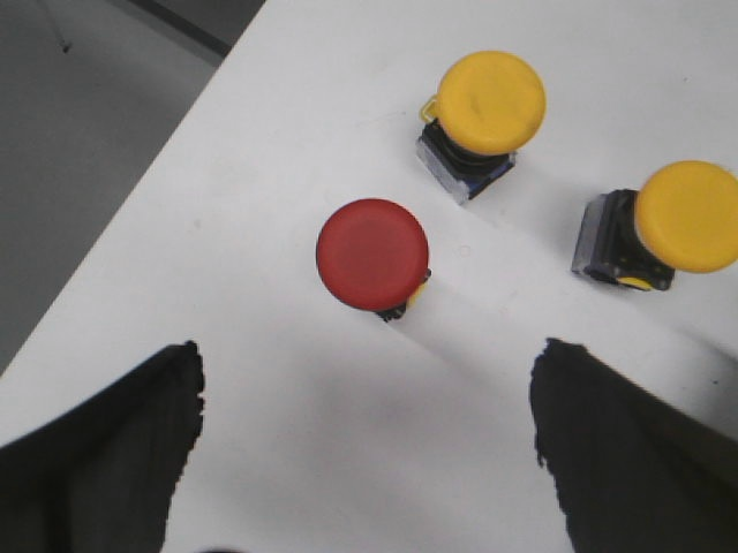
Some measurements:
### depth of point [328, 474]
Answer in cm. Round it. Just the number.
25

### What is the depth value of point [172, 227] in cm? Round it. Just the number.
27

### Tell me how far it is between point [371, 340] and point [712, 211]. Answer in cm. Round it. Just the number.
14

### What depth does the camera see point [712, 211] at in cm? Round it. Just the number.
19

### Who is nearer to the camera, point [163, 98] or point [371, 340]?
point [371, 340]

### farther from camera: point [708, 165] than point [17, 177]? Reply YES or NO.
NO

